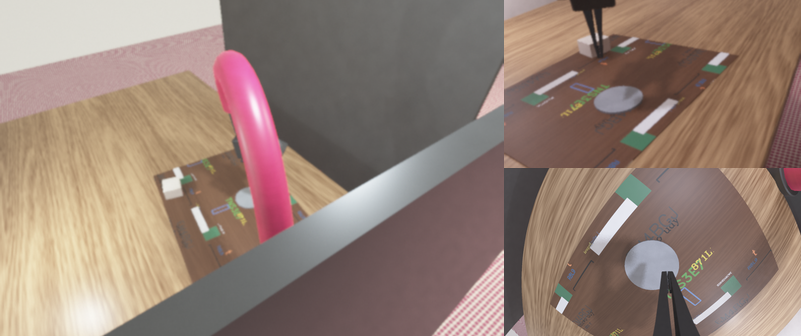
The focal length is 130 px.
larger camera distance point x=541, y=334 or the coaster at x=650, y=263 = Point x=541, y=334.
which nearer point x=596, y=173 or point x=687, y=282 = Point x=596, y=173.
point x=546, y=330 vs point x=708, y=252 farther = Point x=546, y=330.
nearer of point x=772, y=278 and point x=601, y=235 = Point x=601, y=235.
